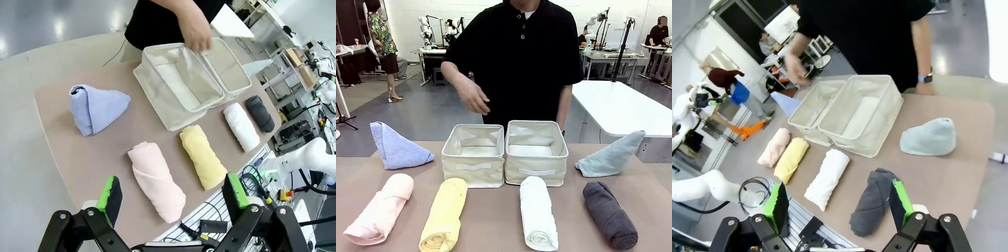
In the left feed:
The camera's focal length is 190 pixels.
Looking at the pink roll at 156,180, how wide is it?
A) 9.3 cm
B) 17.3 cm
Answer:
A
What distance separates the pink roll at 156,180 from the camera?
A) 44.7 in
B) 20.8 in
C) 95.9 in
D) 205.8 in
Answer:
B
